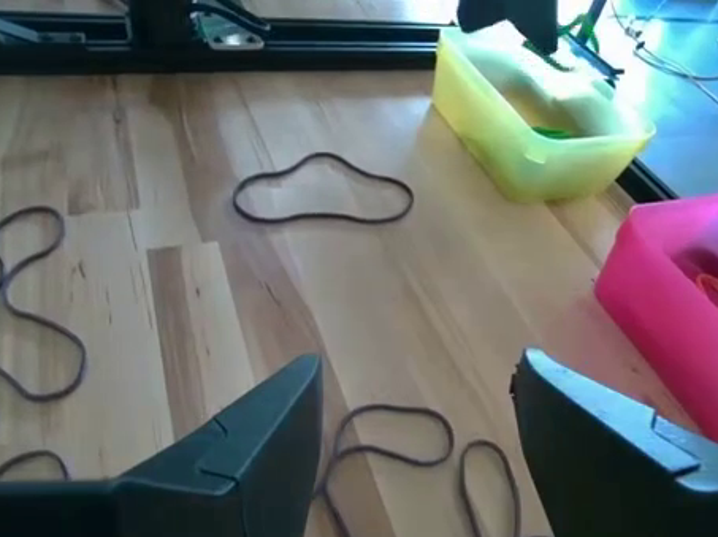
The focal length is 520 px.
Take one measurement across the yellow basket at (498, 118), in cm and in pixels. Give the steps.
True span ~ 19.7 cm
Opposite edges: (441, 38), (607, 185)
Span in pixels = sqrt((607 - 441)**2 + (185 - 38)**2) = 222 px
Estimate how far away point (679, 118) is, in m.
2.607
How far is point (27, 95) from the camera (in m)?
0.403
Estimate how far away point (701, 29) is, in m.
3.516
